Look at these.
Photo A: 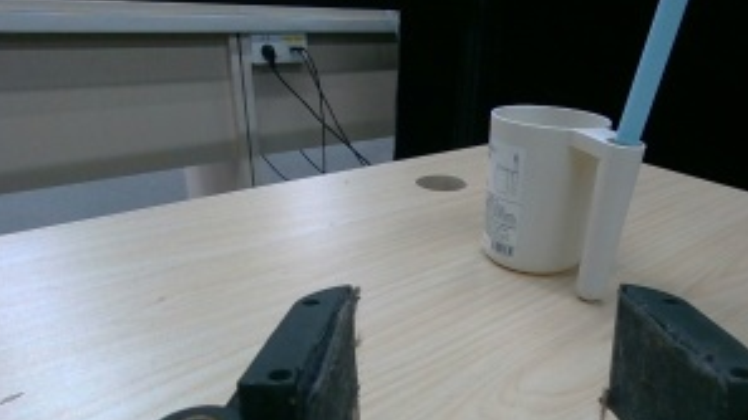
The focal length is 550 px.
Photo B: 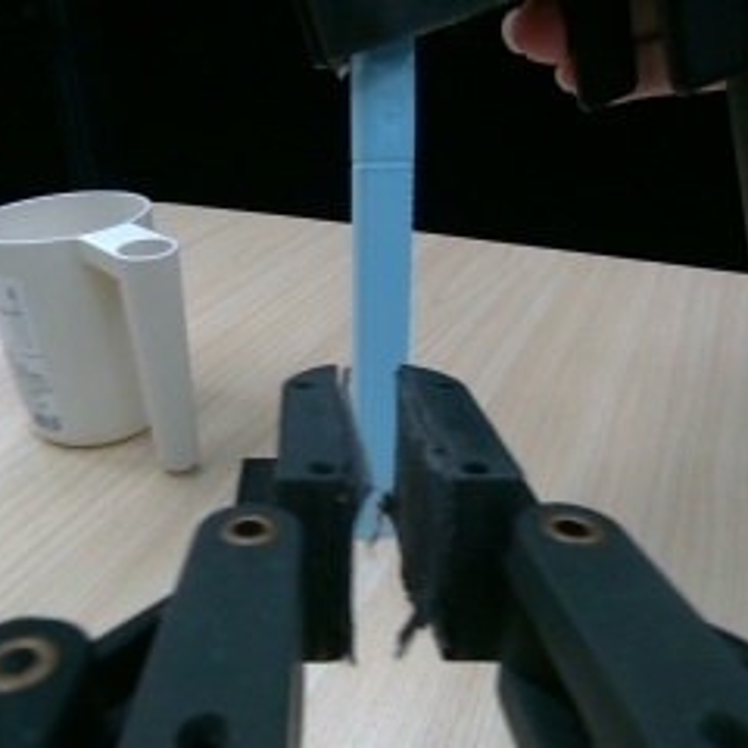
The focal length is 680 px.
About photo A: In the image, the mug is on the right.
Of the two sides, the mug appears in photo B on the left.
